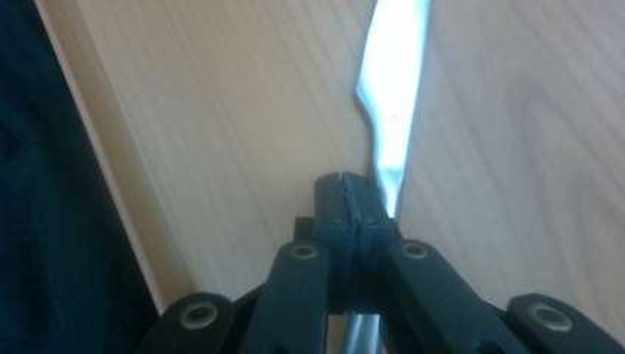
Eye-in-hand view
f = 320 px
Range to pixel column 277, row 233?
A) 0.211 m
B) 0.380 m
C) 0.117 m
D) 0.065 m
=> C)
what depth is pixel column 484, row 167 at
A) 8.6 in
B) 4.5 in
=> B)
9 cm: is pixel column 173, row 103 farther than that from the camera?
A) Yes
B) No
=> A)
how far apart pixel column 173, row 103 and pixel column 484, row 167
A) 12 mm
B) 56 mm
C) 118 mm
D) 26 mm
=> C)
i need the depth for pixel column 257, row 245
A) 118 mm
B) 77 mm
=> A)
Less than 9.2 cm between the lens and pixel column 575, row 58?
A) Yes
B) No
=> B)
